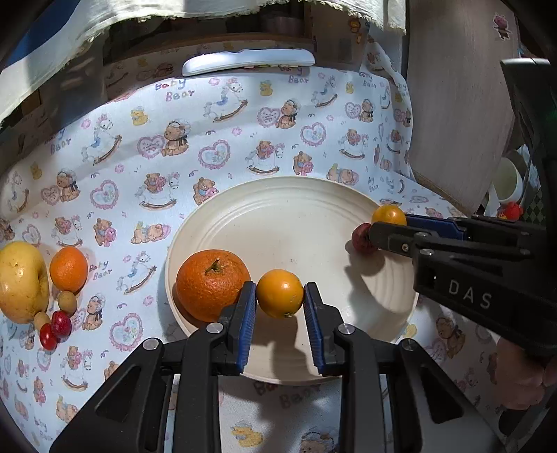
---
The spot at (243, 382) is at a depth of 110 mm.
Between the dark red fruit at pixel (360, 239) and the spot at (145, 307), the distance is 188 mm.
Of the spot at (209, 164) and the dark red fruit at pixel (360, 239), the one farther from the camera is the spot at (209, 164).
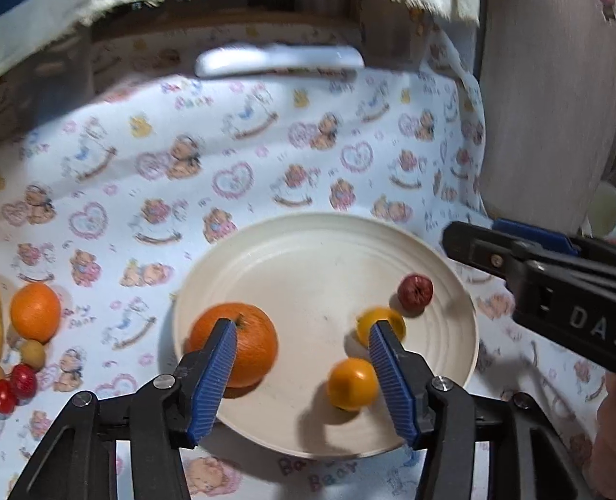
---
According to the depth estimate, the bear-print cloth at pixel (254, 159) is 244 mm from the camera.
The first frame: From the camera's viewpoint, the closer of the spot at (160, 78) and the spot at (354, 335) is the spot at (354, 335).
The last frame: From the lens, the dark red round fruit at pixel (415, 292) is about 192 mm away.
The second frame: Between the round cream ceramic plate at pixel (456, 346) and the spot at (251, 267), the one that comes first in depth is the round cream ceramic plate at pixel (456, 346).
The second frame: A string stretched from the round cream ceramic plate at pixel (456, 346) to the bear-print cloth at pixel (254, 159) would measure 215 mm.
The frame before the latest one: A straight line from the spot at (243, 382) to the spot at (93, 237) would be 222 mm long.
